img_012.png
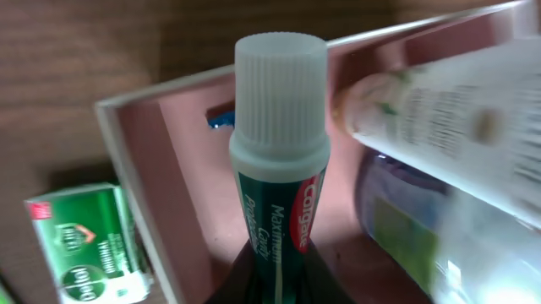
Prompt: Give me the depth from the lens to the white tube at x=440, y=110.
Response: 4.4 inches.

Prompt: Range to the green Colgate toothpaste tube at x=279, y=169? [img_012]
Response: 2.1 inches.

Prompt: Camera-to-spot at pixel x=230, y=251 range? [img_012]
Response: 8.8 inches.

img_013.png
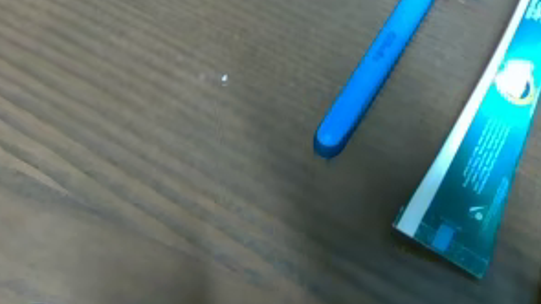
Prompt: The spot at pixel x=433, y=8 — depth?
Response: 9.7 inches.

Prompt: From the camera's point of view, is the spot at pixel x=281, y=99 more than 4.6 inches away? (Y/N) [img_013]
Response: Y.

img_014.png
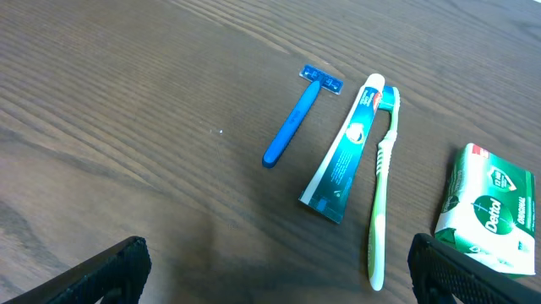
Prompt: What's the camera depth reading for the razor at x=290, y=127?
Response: 8.9 inches.

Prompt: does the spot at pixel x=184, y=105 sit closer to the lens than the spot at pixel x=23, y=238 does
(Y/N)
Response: N.

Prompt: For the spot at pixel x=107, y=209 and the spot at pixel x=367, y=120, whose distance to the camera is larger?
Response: The spot at pixel x=367, y=120.

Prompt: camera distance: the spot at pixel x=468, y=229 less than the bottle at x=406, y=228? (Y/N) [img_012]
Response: Y.

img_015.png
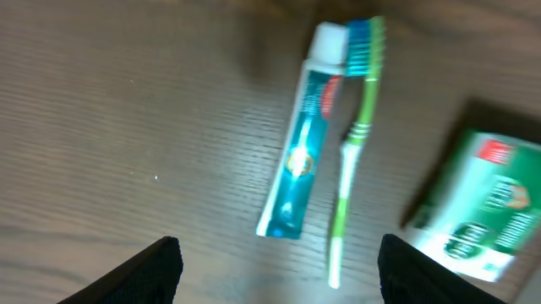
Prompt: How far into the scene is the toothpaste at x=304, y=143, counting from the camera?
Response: 6.3 inches.

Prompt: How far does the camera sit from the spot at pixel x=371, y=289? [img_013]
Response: 7.5 inches.

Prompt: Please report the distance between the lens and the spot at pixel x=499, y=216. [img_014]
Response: 7.3 inches.

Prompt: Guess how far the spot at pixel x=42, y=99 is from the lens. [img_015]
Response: 7.4 inches.

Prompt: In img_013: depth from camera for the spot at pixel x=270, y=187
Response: 8.0 inches.

